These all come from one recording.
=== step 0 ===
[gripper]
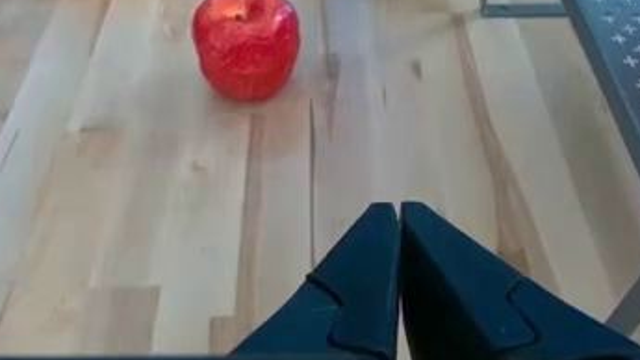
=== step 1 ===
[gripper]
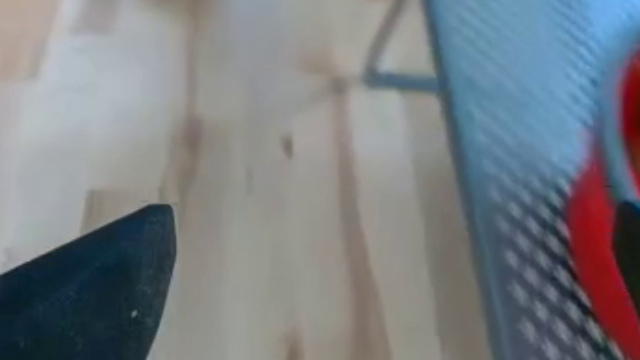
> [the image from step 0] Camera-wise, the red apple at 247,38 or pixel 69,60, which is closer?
The closer one is the red apple at 247,38.
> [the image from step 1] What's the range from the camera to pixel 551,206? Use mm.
Approximately 284 millimetres.
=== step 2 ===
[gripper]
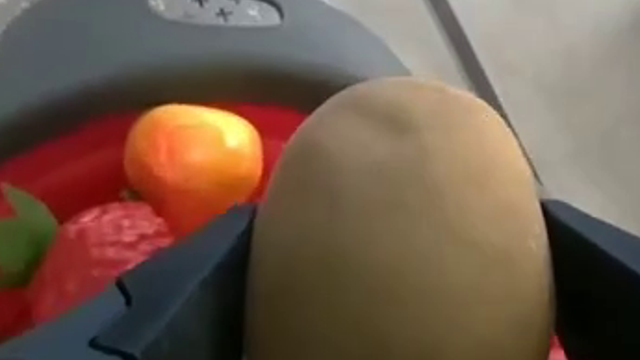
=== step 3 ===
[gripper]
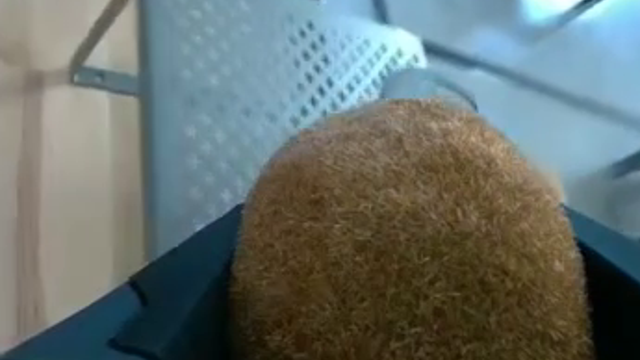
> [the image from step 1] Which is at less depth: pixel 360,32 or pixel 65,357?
That's pixel 65,357.
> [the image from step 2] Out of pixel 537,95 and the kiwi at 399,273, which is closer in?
Going with the kiwi at 399,273.
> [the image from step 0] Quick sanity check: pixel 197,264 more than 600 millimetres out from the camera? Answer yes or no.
no
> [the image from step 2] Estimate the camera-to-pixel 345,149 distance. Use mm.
That's 89 millimetres.
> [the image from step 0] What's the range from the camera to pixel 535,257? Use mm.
About 366 millimetres from the camera.
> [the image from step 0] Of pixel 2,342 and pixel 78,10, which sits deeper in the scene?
That would be pixel 78,10.
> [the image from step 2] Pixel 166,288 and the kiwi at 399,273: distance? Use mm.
I get 30 millimetres.
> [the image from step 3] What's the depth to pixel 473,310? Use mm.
Depth: 71 millimetres.
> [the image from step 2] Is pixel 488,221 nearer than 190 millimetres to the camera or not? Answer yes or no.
yes
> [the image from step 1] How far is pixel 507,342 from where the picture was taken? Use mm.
It's 246 millimetres away.
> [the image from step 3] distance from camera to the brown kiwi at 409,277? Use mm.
It's 72 millimetres away.
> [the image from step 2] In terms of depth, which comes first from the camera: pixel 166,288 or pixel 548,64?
Pixel 166,288 is closest.
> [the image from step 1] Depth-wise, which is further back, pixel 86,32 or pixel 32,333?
Pixel 86,32 is the farther one.
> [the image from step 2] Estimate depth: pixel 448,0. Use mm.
Its depth is about 1754 millimetres.
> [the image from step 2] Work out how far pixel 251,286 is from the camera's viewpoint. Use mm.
94 millimetres, roughly.
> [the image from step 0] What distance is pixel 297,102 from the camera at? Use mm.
446 millimetres from the camera.
